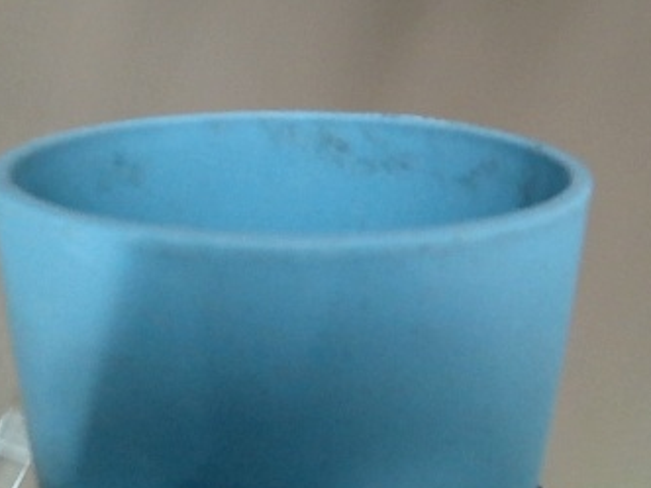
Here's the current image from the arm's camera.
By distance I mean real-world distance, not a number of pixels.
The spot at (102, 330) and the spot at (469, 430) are 2 in apart.
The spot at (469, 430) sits 4 in from the camera.
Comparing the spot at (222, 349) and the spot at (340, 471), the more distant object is the spot at (340, 471).
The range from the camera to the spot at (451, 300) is 3 in.
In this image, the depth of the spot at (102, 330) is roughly 3 in.
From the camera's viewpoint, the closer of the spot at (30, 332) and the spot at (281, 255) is the spot at (281, 255).
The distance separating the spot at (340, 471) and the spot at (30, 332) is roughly 2 in.
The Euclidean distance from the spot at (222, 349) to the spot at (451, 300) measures 1 in.
